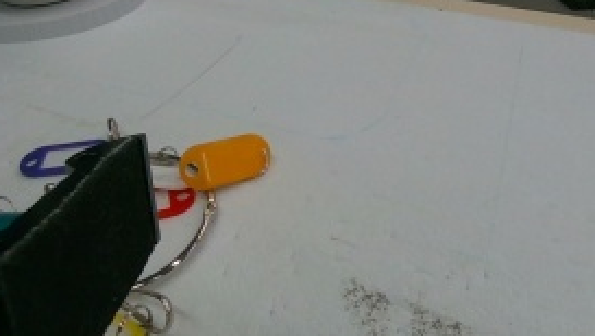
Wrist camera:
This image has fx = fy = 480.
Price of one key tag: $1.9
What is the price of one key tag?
$1.9
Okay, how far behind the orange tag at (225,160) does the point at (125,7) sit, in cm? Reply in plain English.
By about 17.5 cm.
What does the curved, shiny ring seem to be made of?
It seems to be made of metal.
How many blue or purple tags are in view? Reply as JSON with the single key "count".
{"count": 1}
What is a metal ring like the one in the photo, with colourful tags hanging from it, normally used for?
It is normally used for holding keys or key tags together.
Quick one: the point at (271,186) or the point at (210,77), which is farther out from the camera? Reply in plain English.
The point at (210,77) is the more distant one.
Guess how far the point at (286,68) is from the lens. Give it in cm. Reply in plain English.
Depth: 32.6 cm.
